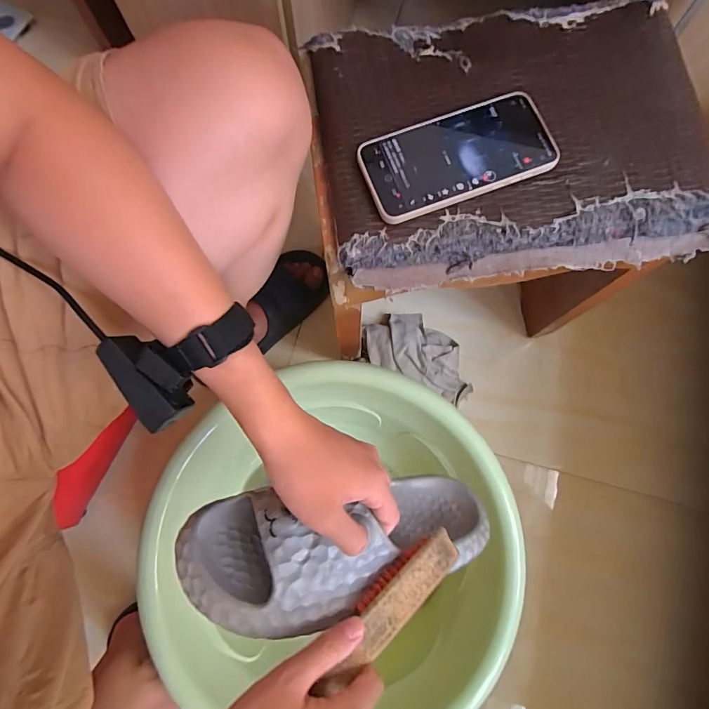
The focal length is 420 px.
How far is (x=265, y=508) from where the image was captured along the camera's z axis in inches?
13.45

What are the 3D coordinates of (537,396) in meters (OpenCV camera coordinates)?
(0.326, 0.074, 0.757)

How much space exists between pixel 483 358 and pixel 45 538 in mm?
674

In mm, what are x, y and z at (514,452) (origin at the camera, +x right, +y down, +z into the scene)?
(274, 168, 730)

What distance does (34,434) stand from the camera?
378 mm

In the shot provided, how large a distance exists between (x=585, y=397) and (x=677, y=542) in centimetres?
27.4

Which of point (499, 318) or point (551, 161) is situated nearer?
point (551, 161)

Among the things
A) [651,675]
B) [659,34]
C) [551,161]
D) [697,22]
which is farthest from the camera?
[651,675]

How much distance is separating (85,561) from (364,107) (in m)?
0.78

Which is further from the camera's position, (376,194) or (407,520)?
(407,520)

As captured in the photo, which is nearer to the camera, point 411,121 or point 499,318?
point 411,121

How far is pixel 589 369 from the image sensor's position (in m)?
0.77

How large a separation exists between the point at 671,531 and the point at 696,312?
1.335 ft

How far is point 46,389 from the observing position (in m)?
0.38

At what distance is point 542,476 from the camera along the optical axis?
28.27 inches

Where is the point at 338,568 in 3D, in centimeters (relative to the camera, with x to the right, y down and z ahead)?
(-1.2, 16.4, 32.7)

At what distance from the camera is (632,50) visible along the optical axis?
0.42m

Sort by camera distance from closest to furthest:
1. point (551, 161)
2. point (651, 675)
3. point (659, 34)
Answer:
point (551, 161) → point (659, 34) → point (651, 675)

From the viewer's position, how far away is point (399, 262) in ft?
1.23

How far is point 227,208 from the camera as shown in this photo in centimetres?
32.6

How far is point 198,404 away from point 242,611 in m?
0.51

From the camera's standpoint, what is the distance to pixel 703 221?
381 mm

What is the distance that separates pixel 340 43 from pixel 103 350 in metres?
0.36
